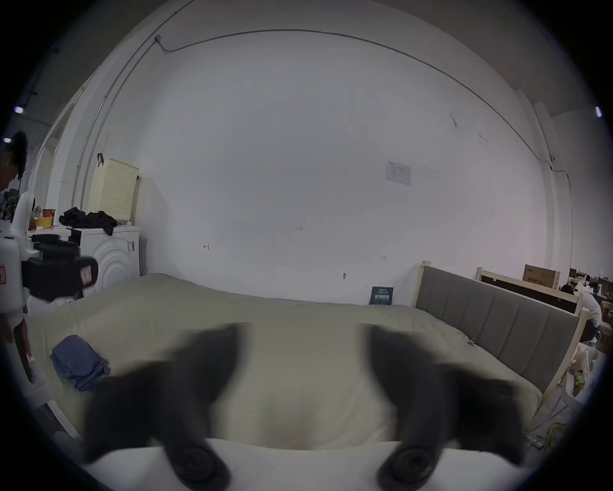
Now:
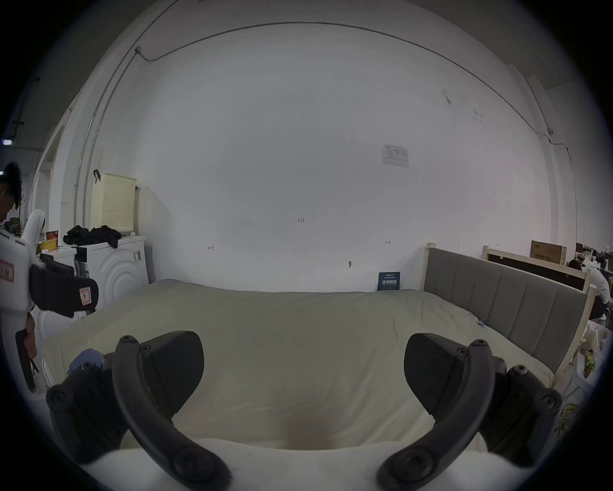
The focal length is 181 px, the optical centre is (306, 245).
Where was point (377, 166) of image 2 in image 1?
[379, 181]
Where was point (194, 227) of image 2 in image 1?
[191, 224]
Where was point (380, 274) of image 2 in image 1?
[373, 288]
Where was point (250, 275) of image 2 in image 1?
[243, 278]
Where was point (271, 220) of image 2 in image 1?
[270, 224]
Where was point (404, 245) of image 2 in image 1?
[400, 262]
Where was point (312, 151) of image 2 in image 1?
[317, 161]
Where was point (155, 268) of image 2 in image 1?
[148, 261]
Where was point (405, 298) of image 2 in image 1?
[397, 313]
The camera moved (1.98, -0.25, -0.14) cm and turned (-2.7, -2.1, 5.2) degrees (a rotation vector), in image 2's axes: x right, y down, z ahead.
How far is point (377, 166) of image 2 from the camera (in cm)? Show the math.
Same point in image 1: (379, 181)
Lens distortion: too large to triangulate
Depth by eye ≈ 112.2 cm
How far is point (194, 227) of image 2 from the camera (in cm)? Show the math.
Same point in image 1: (191, 224)
Lens distortion: too large to triangulate
Depth by eye ≈ 115.5 cm
